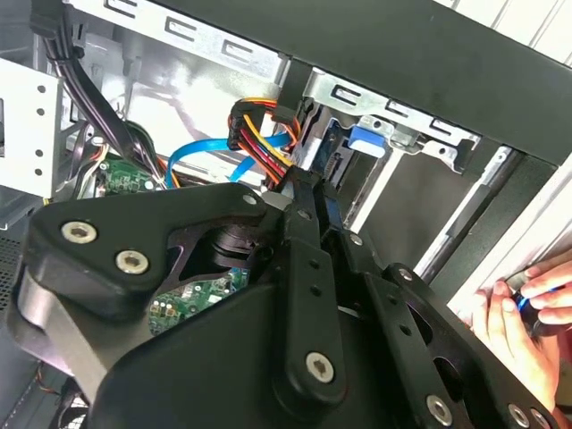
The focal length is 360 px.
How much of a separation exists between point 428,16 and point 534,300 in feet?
1.270

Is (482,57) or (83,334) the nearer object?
(83,334)

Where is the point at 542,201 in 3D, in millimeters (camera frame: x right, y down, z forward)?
(275, -11, 373)

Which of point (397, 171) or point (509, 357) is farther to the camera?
point (509, 357)

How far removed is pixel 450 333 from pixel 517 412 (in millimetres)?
25

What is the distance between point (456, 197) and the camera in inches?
7.85

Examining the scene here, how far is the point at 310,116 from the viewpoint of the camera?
0.218m

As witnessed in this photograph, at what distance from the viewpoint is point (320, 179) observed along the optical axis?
164 millimetres

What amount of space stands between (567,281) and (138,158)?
1.426 feet

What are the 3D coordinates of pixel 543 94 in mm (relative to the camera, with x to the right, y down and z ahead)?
(107, -48, 144)

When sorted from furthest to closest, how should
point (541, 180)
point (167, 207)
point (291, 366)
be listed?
point (541, 180) > point (167, 207) > point (291, 366)

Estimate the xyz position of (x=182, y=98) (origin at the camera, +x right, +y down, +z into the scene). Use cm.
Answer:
(-9.0, -10.0, 31.2)

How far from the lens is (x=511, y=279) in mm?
422

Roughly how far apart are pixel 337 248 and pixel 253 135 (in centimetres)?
7.7

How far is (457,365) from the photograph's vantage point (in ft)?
0.323

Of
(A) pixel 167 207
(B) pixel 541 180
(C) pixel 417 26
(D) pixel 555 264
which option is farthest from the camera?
(D) pixel 555 264

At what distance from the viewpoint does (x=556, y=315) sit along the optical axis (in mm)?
374

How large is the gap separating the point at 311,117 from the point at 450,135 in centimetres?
8.6

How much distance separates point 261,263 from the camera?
0.116m

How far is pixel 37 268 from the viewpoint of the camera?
67 mm

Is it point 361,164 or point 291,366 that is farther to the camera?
point 361,164

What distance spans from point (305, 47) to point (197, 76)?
195 millimetres

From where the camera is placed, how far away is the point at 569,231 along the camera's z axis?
39.3cm
